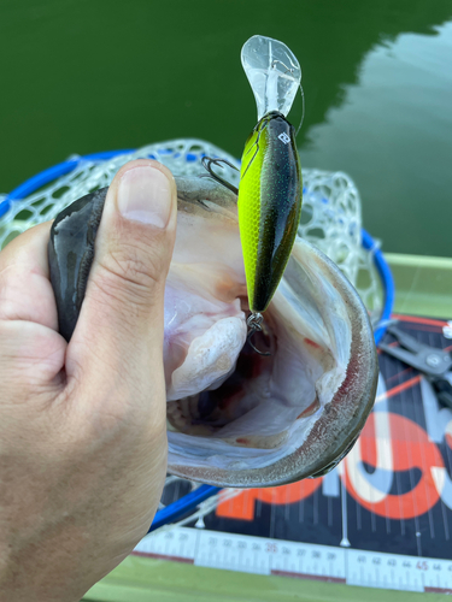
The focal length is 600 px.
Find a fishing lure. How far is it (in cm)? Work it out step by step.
Pixel: (268, 172)
Endpoints: (253, 346), (273, 40)
Size in pixels = sqrt((273 - 253)^2 + (346 - 40)^2) = 307 px
Actual size ≈ 8.5 cm
Depth = focal length * actual size / size in pixels = 600 * 8.5 / 307 = 16.6 cm
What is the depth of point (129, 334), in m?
0.189
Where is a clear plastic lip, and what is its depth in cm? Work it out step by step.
Pixel: (271, 74)
Endpoints: (258, 35), (285, 116)
Size in pixels = sqrt((285 - 258)^2 + (116 - 35)^2) = 85 px
Actual size ≈ 2.6 cm
Depth = focal length * actual size / size in pixels = 600 * 2.6 / 85 = 18.4 cm
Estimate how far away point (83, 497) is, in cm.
18.2
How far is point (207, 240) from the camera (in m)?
0.248
